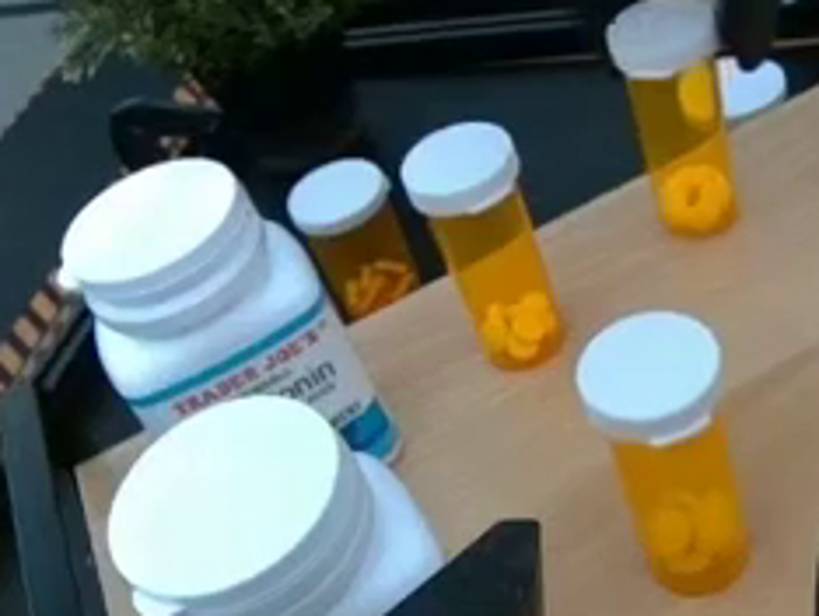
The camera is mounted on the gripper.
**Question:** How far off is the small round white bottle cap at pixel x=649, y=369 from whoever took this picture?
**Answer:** approx. 20.3 cm

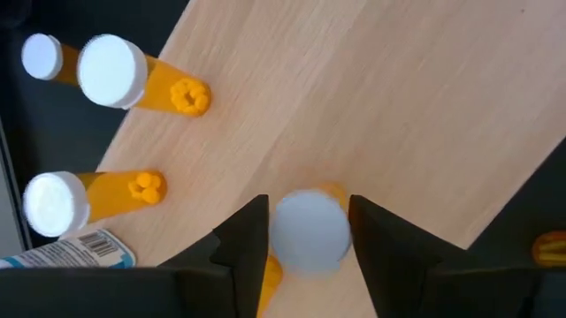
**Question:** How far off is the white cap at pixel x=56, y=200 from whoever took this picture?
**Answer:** approx. 11.2 cm

